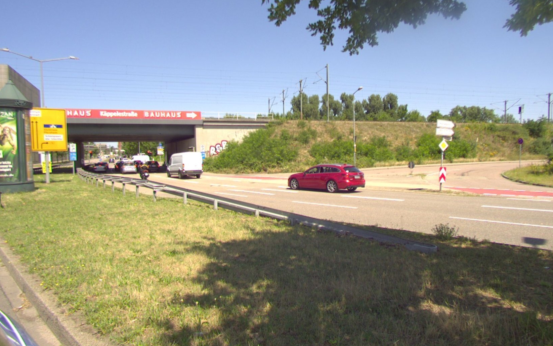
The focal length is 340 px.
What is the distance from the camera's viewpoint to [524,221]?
8322mm

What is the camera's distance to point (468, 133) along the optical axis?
53741mm

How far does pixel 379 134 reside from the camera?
4992 cm

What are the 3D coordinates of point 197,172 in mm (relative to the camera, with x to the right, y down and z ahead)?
(-7517, -54, 31954)

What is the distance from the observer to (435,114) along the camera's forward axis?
6834 centimetres

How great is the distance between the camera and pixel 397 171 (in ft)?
114

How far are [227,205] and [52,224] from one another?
4.07m

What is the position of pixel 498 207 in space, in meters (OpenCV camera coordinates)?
(7.19, 1.09, 10.75)

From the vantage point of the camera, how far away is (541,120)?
2267 inches

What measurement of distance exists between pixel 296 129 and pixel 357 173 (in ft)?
101

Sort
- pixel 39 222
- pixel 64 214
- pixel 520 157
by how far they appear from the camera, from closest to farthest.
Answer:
1. pixel 39 222
2. pixel 64 214
3. pixel 520 157

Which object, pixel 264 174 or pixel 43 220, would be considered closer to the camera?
pixel 43 220

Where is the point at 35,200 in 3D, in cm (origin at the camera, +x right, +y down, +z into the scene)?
(-1003, 110, 1417)

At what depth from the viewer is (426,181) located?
24.4 m

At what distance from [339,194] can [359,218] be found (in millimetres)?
7715

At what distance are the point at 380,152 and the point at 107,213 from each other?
36.5 meters

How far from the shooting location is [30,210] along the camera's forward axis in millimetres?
10650

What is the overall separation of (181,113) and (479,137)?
4650 cm

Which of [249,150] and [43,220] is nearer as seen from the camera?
[43,220]

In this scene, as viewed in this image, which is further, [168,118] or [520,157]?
[520,157]

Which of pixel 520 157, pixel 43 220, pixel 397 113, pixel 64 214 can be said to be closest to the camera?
pixel 43 220

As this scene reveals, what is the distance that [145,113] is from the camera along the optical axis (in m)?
42.7

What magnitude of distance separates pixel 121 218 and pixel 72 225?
4.56ft
